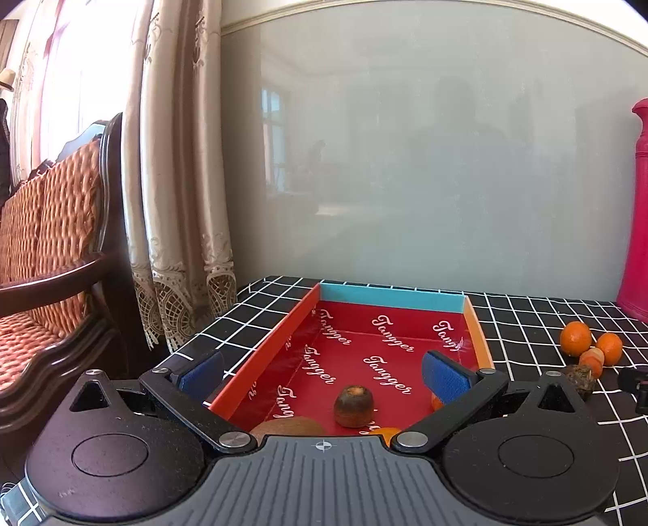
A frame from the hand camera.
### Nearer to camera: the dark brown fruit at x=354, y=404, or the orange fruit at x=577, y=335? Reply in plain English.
Looks like the dark brown fruit.

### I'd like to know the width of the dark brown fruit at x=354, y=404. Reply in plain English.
Best guess: 1.2 inches.

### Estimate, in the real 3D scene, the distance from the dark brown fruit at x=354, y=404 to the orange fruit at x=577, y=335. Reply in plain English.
Estimated: 10.5 inches.

